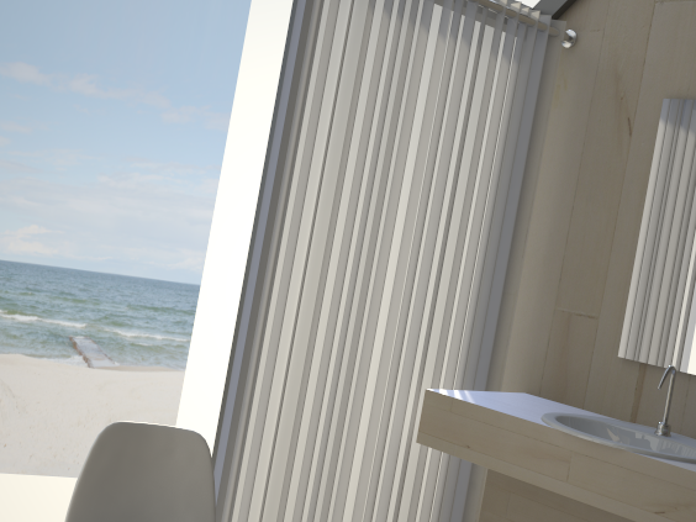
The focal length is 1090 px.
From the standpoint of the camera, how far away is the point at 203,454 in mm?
2736

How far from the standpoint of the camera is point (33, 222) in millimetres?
12951

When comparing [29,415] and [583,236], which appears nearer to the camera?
[583,236]

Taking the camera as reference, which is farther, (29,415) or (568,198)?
(29,415)

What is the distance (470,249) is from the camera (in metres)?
3.71

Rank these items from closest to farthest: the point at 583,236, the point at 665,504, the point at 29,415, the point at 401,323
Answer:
the point at 665,504 < the point at 401,323 < the point at 583,236 < the point at 29,415

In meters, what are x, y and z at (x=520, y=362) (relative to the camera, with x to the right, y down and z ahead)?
(0.62, 0.36, 3.94)

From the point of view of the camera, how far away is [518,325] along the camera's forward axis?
3.96m

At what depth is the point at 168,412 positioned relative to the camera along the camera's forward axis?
1386 centimetres

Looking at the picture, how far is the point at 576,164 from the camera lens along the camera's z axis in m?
3.85

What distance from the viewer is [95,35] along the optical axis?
13.0 metres

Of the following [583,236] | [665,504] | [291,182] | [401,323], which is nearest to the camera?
[665,504]

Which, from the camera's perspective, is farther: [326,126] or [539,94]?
[539,94]

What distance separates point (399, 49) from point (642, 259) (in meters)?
1.06

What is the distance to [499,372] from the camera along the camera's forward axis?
153 inches

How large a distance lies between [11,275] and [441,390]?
33.7ft

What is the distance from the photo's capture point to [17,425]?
13.1m

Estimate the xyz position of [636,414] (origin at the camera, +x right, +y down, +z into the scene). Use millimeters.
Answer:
(941, 499, 3585)

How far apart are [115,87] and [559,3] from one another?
32.9 feet

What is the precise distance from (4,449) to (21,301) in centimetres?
178

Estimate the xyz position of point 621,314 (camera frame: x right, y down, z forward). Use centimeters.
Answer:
(91, 18, 366)

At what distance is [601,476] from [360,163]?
114cm

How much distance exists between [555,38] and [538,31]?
3.3 inches
